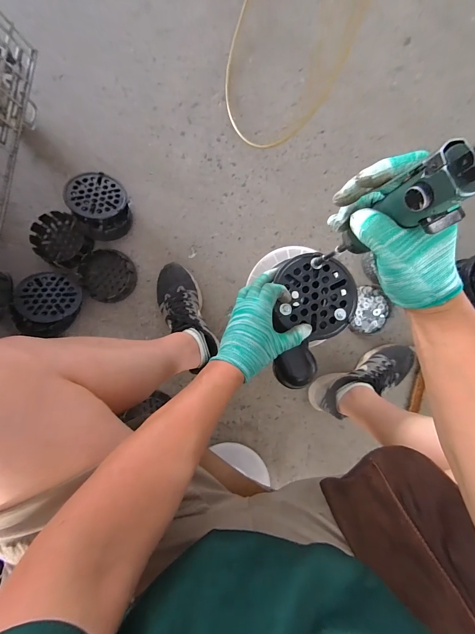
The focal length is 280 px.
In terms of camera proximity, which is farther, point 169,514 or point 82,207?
point 82,207

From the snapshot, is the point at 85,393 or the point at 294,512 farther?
the point at 294,512

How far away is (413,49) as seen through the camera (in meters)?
0.756

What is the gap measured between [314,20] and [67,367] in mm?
1150

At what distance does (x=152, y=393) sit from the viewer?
1.528ft

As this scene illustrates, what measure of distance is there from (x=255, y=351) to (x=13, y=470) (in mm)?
280

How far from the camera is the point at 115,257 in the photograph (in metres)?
0.715

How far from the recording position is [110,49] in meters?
0.722

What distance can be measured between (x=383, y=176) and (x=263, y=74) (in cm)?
71.9

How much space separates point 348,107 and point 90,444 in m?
0.979

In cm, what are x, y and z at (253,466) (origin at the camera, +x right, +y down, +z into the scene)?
(4.2, 38.7, 72.1)

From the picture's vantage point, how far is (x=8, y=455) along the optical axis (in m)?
0.249

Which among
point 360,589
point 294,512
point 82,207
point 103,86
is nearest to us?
point 360,589

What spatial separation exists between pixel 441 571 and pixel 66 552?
1.215 feet

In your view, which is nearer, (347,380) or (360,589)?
(360,589)

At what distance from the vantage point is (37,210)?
2.248 feet

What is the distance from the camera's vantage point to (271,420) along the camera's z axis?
73.6 centimetres

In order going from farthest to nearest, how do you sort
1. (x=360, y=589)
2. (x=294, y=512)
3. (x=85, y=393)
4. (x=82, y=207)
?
(x=82, y=207), (x=294, y=512), (x=85, y=393), (x=360, y=589)

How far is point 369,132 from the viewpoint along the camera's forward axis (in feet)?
2.414

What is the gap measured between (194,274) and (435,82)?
0.782 metres

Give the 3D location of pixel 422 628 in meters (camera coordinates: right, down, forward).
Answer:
(0.152, 0.256, 0.229)

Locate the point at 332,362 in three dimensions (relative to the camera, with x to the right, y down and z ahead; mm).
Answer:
(256, 122, 752)

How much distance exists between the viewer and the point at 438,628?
0.278 metres
